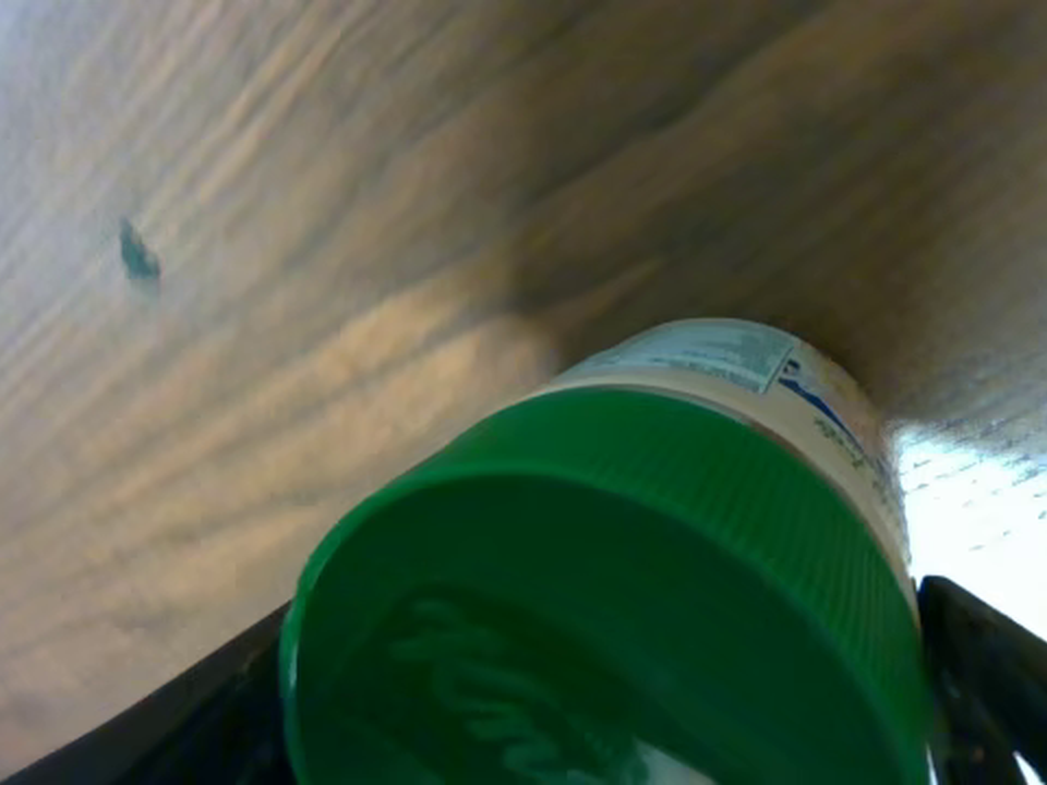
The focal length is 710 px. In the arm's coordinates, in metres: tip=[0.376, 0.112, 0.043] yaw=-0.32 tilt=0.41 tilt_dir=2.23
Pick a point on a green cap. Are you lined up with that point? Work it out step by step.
Green cap: at (607, 585)
Going straight down, the gripper lands at: (611, 648)
Error right in the picture ≈ 0.009 m
Error up in the picture ≈ 0.023 m
Picture right, in the arm's axes = (cos(yaw), sin(yaw)) = (cos(-0.32), sin(-0.32)) = (0.949, -0.315)
Picture up, in the arm's axes = (-sin(yaw), cos(yaw)) = (0.315, 0.949)
Move = error right × picture right + error up × picture up = 0.009 × (0.949, -0.315) + 0.023 × (0.315, 0.949) = (0.016, 0.019) m
Target = tip + move = (0.376, 0.112) + (0.016, 0.019) = (0.392, 0.131) m
Distance to move = √(0.016² + 0.019²) = 0.025 m
Lined up (within 0.02 m)? 0.025 ≥ 0.02, so no
